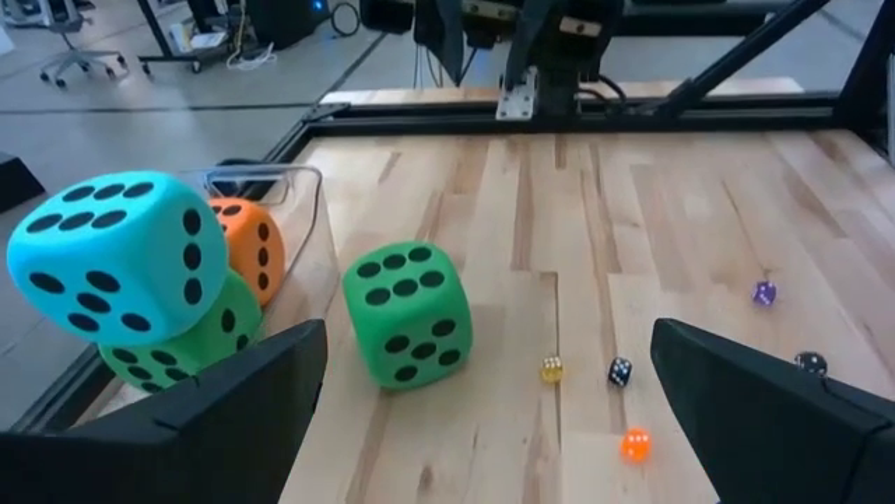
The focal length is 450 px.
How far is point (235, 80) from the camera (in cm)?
375.0
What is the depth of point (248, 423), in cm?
7.3
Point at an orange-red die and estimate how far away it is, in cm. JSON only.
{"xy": [249, 228], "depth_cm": 38.3}
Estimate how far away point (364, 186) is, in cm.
56.3
